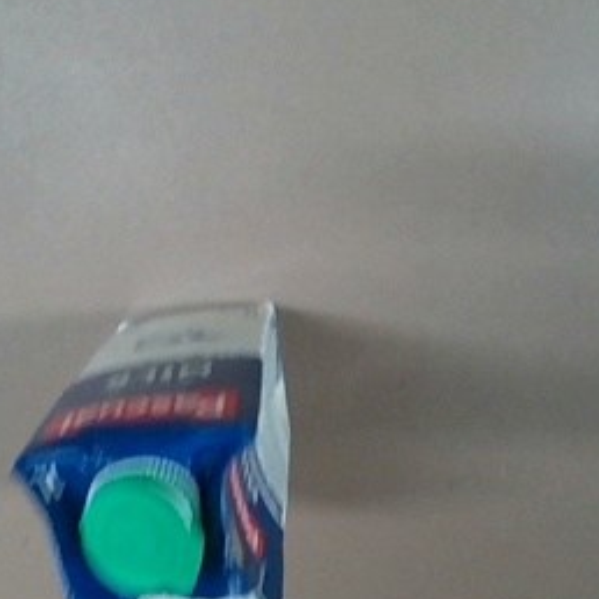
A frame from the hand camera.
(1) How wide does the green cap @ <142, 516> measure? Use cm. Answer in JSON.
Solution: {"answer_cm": 3}
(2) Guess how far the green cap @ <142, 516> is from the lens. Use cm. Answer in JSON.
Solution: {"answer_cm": 23}
